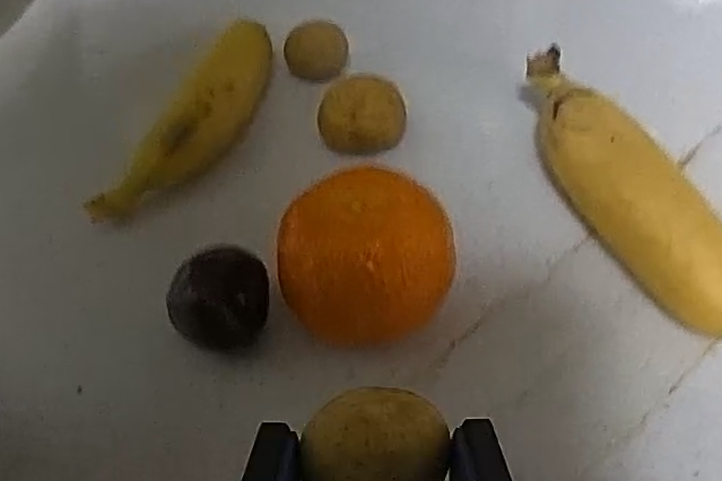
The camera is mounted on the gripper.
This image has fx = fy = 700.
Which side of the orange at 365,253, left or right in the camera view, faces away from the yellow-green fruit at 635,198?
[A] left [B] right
[A] left
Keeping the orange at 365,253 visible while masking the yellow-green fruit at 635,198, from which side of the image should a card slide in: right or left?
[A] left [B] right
[B] right
